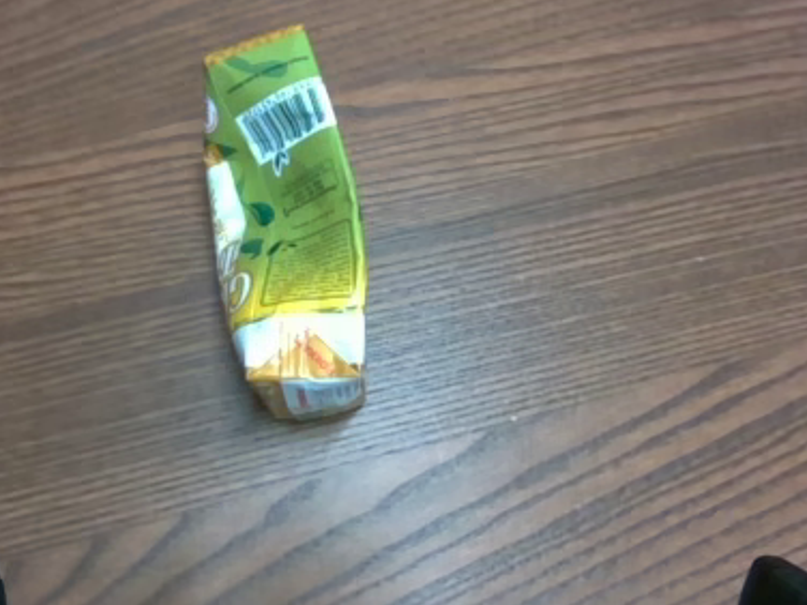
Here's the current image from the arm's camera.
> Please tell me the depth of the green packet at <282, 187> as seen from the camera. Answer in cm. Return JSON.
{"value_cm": 23.9}
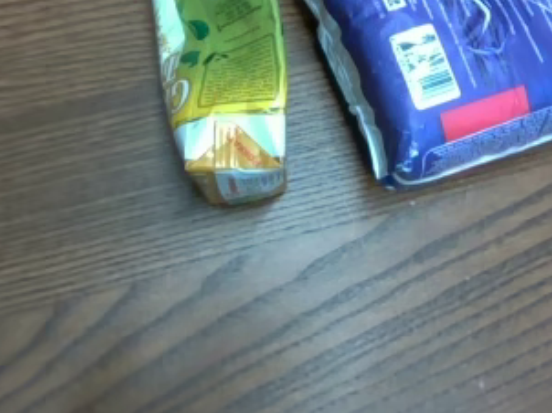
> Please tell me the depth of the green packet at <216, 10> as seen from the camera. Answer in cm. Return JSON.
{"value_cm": 24.0}
